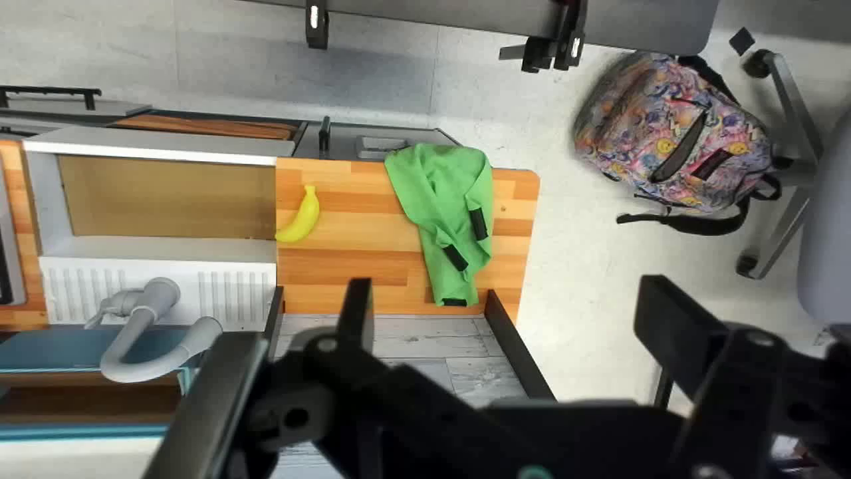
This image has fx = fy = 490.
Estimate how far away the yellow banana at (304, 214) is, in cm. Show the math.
Actual span ≈ 8.2 cm
Opposite edges: (287, 242), (316, 195)
Span in the image = √((316 − 287)² + (242 − 195)²) = 55 px
Depth = focal length × actual span ÷ span in the image = 490 × 8.2 ÷ 55 = 73.1 cm
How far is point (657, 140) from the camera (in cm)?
109.0
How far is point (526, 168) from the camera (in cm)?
128.6
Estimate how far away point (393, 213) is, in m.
0.729
